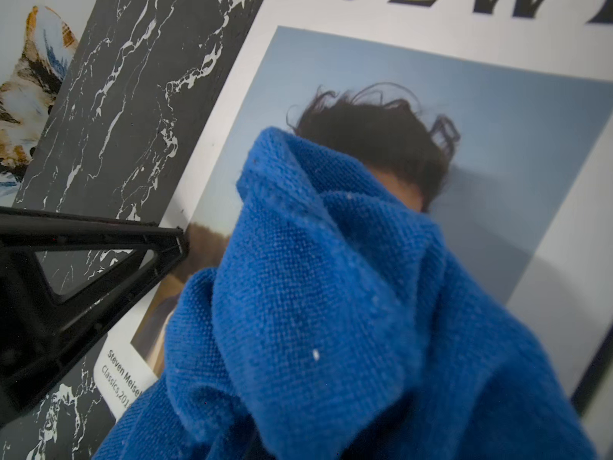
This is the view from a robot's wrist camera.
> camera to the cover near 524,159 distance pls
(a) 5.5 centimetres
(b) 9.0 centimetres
b
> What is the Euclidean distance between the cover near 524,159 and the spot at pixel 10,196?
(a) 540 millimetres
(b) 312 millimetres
a
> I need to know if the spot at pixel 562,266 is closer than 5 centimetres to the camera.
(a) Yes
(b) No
b
